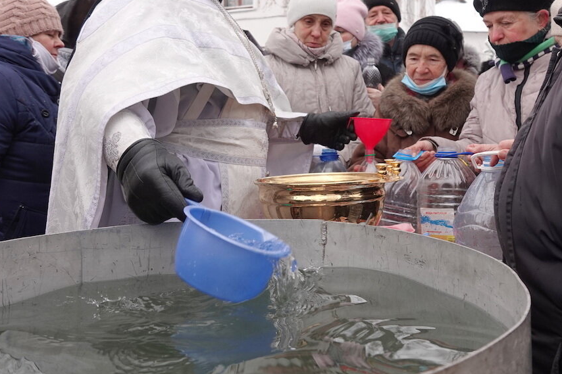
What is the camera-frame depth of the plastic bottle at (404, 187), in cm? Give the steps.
Opposite edges: (401, 150), (394, 224)
True size parallel to the image plane ≈ 31.2 cm
Size in the image = √((401 - 394)² + (224 - 150)²) = 74 px
Focal length ≈ 660 px
Distance from the camera = focal length · true size / size in the image = 660 · 31.2 / 74 = 278.3 cm
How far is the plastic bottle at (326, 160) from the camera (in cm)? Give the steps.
Opposite edges: (311, 169), (346, 169)
True size parallel to the image plane ≈ 15.9 cm
Size in the image = 346 - 311 = 35 px
Distance from the camera = focal length · true size / size in the image = 660 · 15.9 / 35 = 299.8 cm
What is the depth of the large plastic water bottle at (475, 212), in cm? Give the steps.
Opposite edges: (479, 152), (478, 251)
True size parallel to the image plane ≈ 30.5 cm
Size in the image = √((479 - 478)² + (251 - 152)²) = 99 px
Distance from the camera = focal length · true size / size in the image = 660 · 30.5 / 99 = 203.3 cm
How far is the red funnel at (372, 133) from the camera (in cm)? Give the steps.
Opposite edges: (352, 122), (391, 122)
True size parallel to the image plane ≈ 14.9 cm
Size in the image = 391 - 352 = 39 px
Distance from the camera = focal length · true size / size in the image = 660 · 14.9 / 39 = 252.2 cm
